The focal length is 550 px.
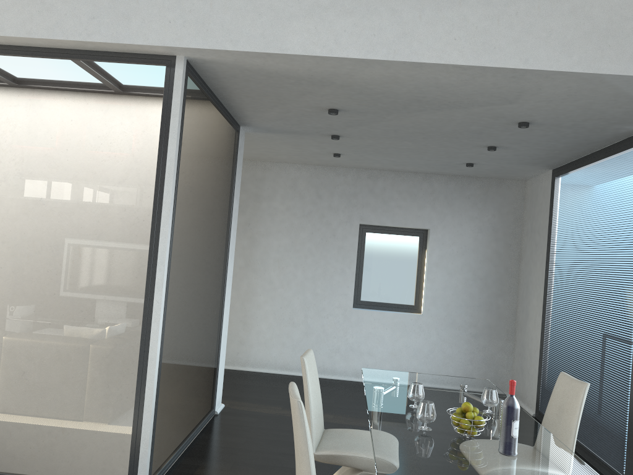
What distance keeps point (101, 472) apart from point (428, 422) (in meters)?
2.02

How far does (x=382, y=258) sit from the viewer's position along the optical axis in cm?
721

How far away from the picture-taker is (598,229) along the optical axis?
4830 millimetres

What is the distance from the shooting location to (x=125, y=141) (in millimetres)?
3382

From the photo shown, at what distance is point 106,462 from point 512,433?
2373 millimetres

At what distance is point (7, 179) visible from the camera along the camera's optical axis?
11.2ft

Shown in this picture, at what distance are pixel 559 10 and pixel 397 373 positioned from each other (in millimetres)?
2572

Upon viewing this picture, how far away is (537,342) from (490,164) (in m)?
2.03

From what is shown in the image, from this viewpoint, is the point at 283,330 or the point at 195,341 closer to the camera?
the point at 195,341

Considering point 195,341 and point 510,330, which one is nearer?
point 195,341

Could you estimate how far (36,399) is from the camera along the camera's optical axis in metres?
3.35

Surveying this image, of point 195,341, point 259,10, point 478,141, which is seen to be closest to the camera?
point 259,10

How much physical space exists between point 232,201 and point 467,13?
8.97ft

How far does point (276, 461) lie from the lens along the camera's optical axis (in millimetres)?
4059

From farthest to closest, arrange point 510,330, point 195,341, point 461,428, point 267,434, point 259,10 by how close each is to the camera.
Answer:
point 510,330 → point 267,434 → point 195,341 → point 259,10 → point 461,428

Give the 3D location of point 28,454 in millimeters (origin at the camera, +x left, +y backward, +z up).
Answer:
(1759, -3344, -1325)

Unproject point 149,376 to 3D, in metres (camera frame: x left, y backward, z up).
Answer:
(1.01, -3.32, -0.84)

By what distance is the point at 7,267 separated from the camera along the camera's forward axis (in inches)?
134

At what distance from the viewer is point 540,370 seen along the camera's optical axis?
19.4ft

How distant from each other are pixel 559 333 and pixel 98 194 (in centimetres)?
452

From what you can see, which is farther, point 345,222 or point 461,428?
point 345,222

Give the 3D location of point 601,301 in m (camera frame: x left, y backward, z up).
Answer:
(-2.43, -4.67, -0.54)

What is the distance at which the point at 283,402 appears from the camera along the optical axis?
5660 mm
